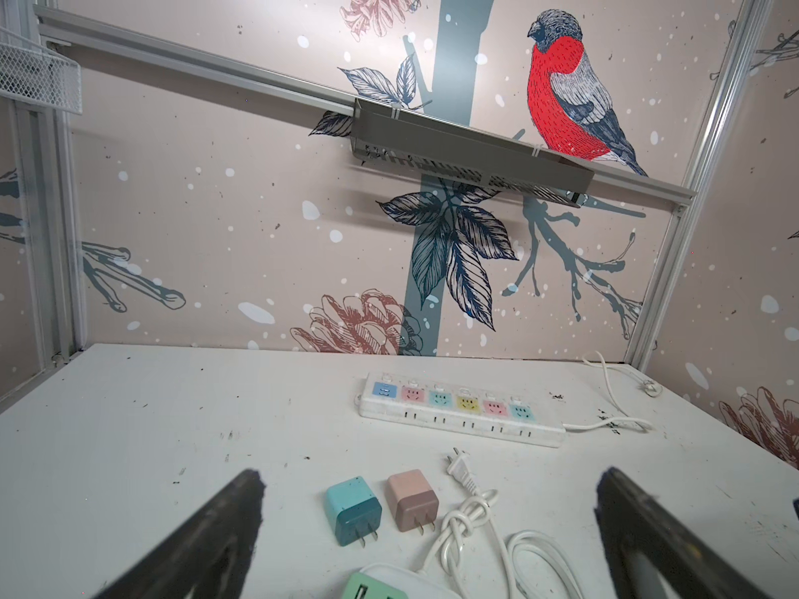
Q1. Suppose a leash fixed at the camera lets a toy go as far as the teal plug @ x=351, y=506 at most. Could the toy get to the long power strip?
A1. no

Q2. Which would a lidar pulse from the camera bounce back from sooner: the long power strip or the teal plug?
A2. the teal plug

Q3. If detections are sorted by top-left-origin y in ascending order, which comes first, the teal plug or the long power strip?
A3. the long power strip

